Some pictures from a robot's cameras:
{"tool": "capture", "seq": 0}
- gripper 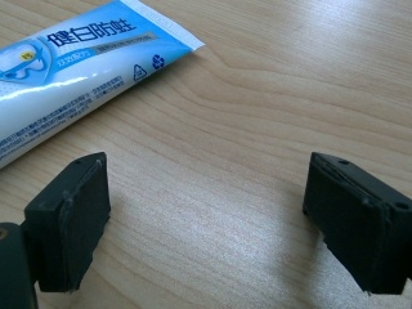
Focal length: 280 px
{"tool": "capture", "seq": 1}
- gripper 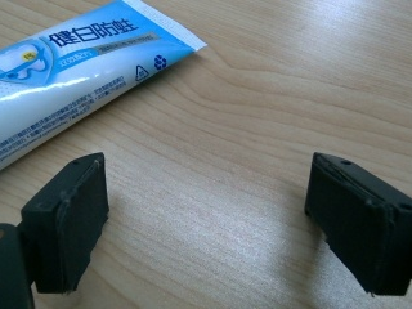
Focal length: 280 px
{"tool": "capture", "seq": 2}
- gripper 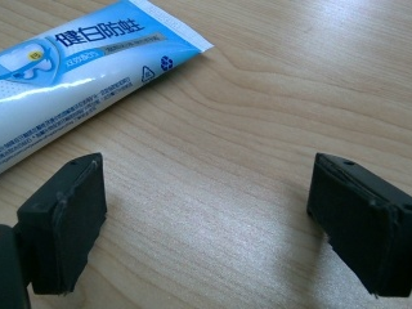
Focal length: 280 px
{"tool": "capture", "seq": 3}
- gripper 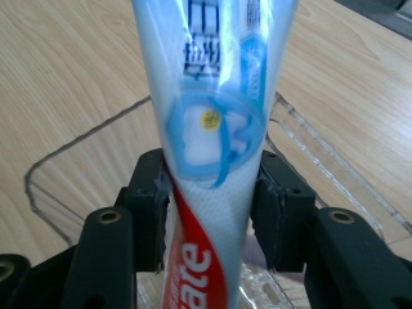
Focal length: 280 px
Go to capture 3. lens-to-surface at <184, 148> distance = 3 in
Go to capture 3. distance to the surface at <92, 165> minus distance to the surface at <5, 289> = 6 in
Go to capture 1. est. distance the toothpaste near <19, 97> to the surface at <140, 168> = 2 in
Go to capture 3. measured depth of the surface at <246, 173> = 3 in
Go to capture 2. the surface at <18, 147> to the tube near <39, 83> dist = 1 in
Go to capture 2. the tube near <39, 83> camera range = 4 in
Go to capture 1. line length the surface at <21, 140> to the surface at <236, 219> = 3 in
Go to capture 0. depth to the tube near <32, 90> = 4 in
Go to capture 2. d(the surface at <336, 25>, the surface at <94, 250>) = 7 in
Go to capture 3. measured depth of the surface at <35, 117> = 9 in
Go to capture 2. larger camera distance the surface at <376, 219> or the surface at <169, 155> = the surface at <169, 155>
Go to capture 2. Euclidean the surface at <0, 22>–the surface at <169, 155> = 5 in
